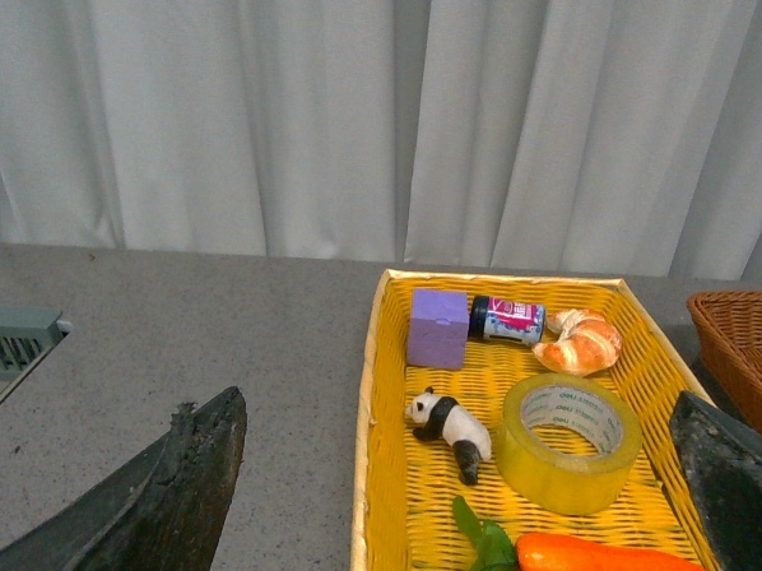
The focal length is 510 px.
What direction, left or right, puts the gripper in line with the tape at (x=565, y=483)?
=> Aligning the TCP with the tape at (x=565, y=483) requires a shift to the right.
End effector frame, image vertical: up or down toward the tape at (x=565, y=483)?
=> To aim directly at the tape at (x=565, y=483), the end effector must shift, in its own camera frame, down.
how far forward along the tool axis is the tape at (x=565, y=483) relative to the finger tips
=> The remaining forward travel before the fingers are even with the tape at (x=565, y=483) is 18.3 cm.
